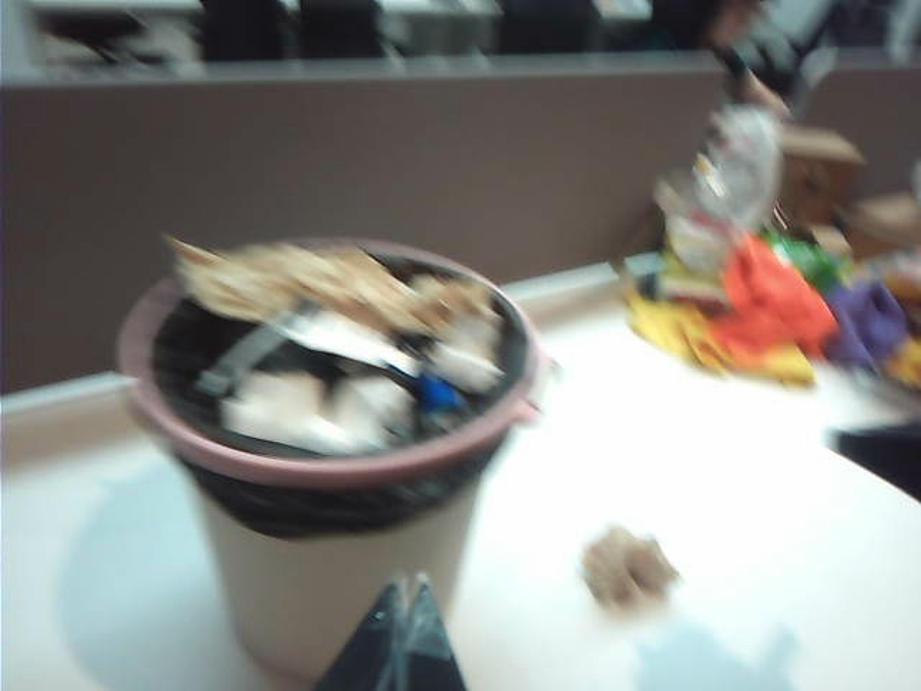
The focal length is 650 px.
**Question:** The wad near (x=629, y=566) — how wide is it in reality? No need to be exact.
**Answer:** About 0.08 metres.

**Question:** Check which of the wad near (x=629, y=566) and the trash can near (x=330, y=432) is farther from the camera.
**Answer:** I'd go with the wad.

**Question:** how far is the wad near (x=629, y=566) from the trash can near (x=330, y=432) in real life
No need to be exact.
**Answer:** I'd say 0.32 metres.

